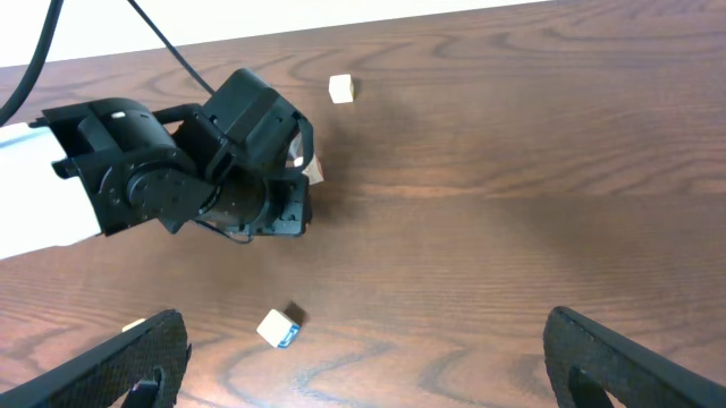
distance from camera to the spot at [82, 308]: 19.8 inches
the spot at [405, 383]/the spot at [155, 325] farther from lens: the spot at [405, 383]
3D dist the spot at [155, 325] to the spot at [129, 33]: 32.7 inches
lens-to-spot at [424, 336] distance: 15.9 inches
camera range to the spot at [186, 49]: 28.0 inches
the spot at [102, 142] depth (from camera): 8.3 inches
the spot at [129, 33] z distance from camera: 28.2 inches
